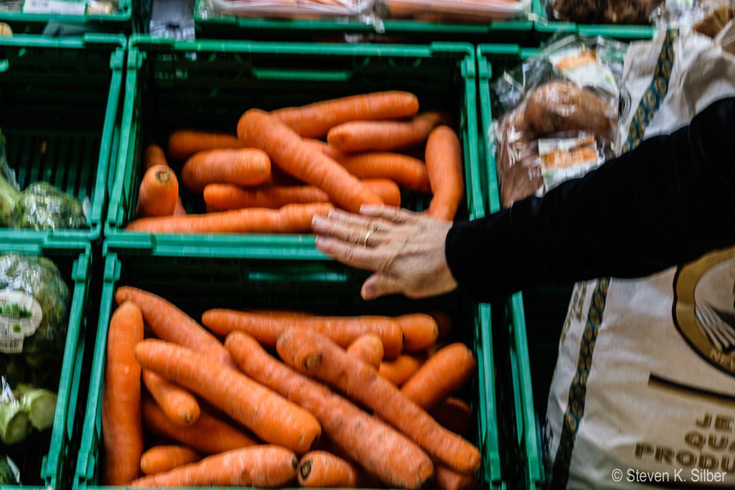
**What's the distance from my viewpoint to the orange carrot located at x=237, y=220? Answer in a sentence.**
The distance from the camera to the orange carrot located at x=237, y=220 comes out to 100.7cm.

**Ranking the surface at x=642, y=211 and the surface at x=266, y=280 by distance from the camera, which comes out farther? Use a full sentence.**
Comparing the surface at x=642, y=211 with the surface at x=266, y=280, the object at greater depth is the surface at x=266, y=280.

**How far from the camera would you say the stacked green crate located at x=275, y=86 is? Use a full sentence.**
Measured from the camera, the stacked green crate located at x=275, y=86 is 109.1cm away.

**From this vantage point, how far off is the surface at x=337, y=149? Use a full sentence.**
The distance between the lens and the surface at x=337, y=149 is 107.4cm.

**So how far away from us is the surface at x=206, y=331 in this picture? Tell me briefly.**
The depth of the surface at x=206, y=331 is 94.7cm.

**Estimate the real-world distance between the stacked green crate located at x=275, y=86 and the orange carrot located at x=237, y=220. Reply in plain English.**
Straight-line distance, the stacked green crate located at x=275, y=86 to the orange carrot located at x=237, y=220: 17.6cm.

